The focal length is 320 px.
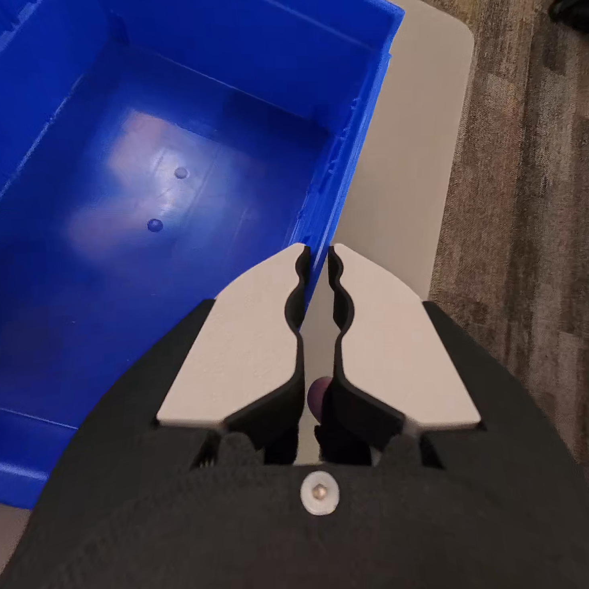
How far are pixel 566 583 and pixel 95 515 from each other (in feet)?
0.219

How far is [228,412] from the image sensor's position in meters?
0.068

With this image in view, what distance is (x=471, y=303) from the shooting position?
1.068 meters

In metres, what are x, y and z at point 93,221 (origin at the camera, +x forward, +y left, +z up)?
(0.221, 0.131, 0.049)

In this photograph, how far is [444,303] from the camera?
105.3cm

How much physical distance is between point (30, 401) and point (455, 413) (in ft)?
0.760

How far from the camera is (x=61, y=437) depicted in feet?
0.629

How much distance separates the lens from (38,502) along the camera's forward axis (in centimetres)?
5.8

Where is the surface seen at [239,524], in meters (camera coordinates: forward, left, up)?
(0.050, 0.007, -0.032)

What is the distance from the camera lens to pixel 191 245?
22.8 centimetres

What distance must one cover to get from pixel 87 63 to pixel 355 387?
0.965ft

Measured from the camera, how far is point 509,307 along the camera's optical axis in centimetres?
108.8

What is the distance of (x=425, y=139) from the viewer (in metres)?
0.277

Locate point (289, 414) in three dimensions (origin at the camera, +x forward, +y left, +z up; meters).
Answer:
(0.075, 0.001, -0.027)

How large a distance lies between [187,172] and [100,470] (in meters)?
0.215

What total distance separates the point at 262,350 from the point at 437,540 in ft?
0.161

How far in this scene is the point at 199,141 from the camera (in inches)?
9.41
